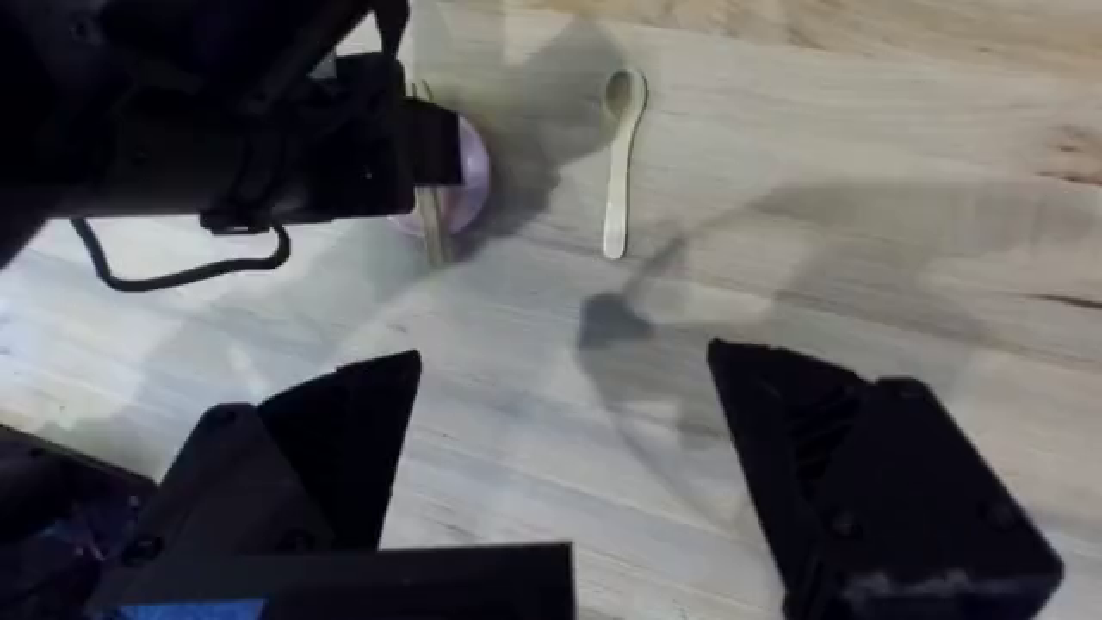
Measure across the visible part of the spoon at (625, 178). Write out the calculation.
Real span ≈ 10.6 cm
Endpoints: (625, 69), (625, 254)
Span in the image = 254 − 69 = 185 px
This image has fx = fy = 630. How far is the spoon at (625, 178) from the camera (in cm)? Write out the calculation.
Depth = focal length × real span ÷ span in the image = 630 × 10.6 ÷ 185 = 36.1 cm
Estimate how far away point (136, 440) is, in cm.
48.8
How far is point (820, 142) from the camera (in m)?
0.342
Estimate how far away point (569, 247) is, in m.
0.384
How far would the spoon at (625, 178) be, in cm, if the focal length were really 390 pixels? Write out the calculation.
Depth = focal length × real span ÷ span in the image = 390 × 10.6 ÷ 185 = 22.3 cm
